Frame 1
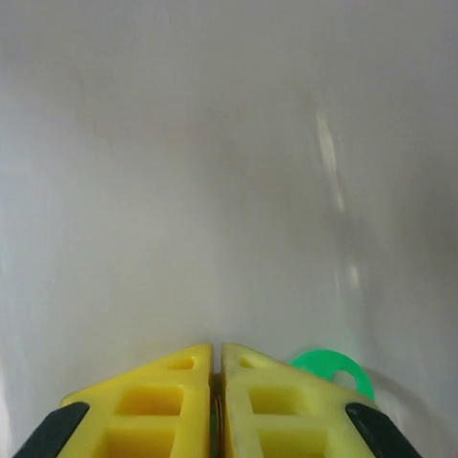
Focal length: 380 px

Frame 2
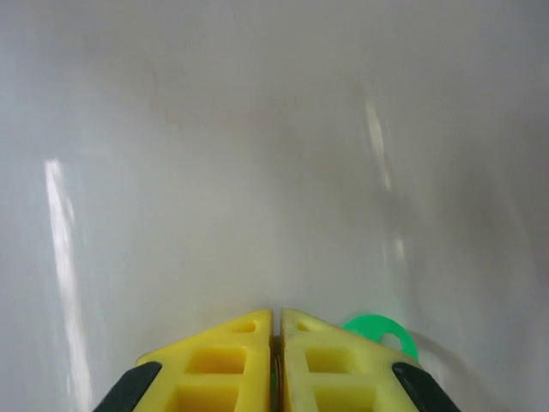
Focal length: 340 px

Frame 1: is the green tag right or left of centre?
Right
